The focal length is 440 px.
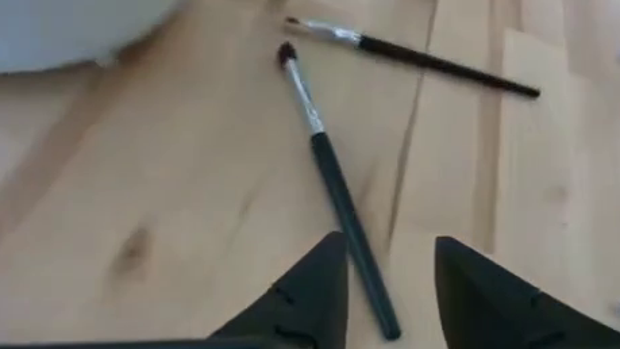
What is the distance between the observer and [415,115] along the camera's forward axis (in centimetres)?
20.0

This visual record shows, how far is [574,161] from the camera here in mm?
205

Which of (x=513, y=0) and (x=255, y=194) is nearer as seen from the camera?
(x=255, y=194)

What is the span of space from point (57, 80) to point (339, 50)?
0.118 meters

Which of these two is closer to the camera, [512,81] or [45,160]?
[45,160]

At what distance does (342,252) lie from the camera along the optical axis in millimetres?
93

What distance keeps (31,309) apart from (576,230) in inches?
8.09

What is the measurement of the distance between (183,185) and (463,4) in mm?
197

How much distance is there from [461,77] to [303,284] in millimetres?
178

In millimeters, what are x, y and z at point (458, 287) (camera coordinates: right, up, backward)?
(29, -22, -83)

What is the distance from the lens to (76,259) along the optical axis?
143 millimetres

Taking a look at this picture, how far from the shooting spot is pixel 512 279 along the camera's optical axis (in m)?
0.076

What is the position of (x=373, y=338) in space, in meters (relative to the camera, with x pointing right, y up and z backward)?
(0.022, -0.055, -0.145)

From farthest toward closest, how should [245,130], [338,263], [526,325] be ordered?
[245,130], [338,263], [526,325]

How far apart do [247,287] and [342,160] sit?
0.064 metres

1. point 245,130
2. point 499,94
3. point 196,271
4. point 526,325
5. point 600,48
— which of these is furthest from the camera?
point 600,48

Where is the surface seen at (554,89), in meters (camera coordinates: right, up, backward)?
(0.137, 0.047, -0.231)

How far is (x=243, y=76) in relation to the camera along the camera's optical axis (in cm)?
19.3

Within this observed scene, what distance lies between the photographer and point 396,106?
0.201 metres

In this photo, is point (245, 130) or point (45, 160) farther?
point (245, 130)

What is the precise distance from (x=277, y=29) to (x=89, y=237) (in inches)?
4.86

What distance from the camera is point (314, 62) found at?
0.674 ft

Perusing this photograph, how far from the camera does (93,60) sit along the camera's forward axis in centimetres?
18.0
